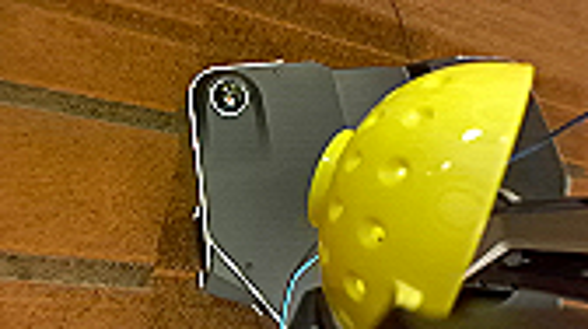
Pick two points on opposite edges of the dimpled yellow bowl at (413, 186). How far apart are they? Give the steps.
Physical size ≈ 4.0 cm
Opposite edges: (338, 161), (488, 211)
Size in the image = sqrt((488 - 338)^2 + (211 - 161)^2) = 158 px
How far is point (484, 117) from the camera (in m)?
0.073
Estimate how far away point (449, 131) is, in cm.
7.4
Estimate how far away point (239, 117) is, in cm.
46.6
